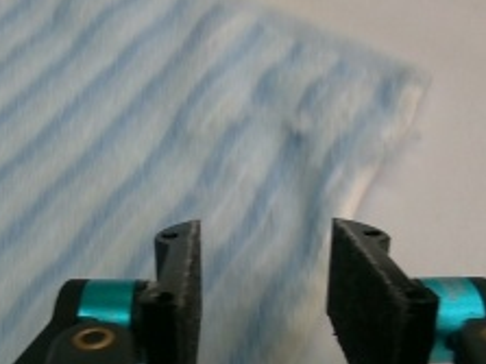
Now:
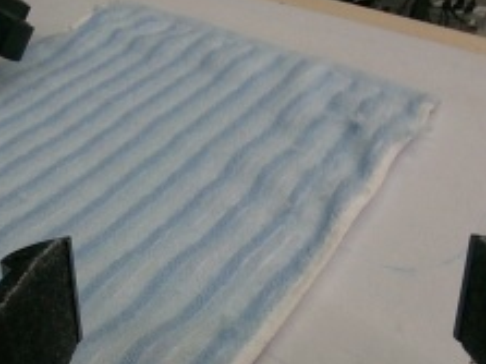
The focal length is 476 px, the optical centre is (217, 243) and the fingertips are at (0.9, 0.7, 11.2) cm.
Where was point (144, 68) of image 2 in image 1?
out of view
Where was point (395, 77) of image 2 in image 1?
[360, 29]
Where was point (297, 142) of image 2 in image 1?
[205, 173]
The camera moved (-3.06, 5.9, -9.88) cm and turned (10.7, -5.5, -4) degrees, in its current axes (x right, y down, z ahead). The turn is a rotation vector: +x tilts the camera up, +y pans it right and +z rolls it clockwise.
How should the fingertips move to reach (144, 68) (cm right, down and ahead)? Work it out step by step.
Same point in image 1: out of view, so can't triangulate
Depth ≈ 30.6 cm
Right of the camera = (x - centre x) × depth / focal length = (144 - 217) × 30.6 / 476 = -4.7 cm
Down from the camera = (y - centre y) × depth / focal length = (68 - 243) × 30.6 / 476 = -11.2 cm
From the fingertips = (right, down, depth) - fingertips = (-4.7, -11.2, 30.6) - (0.9, 0.7, 11.2) = (-5.6, -11.9, 19.4) cm
Would the fingertips close on that exact spot? no
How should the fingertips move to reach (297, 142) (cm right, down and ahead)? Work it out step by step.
Same point in image 1: (205, 173)
Lens distortion: small
With the camera's turn undone = (205, 173) rotated by (-10.7, 5.5, 4) degrees = (253, 263)
Disparity in y = 263 - 142 = 121 px
Pixels from centre = 263 - 243 = 20 px
Depth = (focal length × move down - pixels from centre × move ahead) / disparity = (476 × 5.9 - 20 × (-9.88)) / 121 = (2808.4 - (-197.6)) / 121 = 3006 / 121 = 24.8 cm
Right of the camera = (x - centre x) × depth / focal length = (297 - 217) × 24.8 / 476 = 4.2 cm
Down from the camera = (y - centre y) × depth / focal length = (142 - 243) × 24.8 / 476 = -5.3 cm
From the fingertips = (right, down, depth) - fingertips = (4.2, -5.3, 24.8) - (0.9, 0.7, 11.2) = (3.3, -6.0, 13.6) cm
Would the fingertips close on that exact spot? no
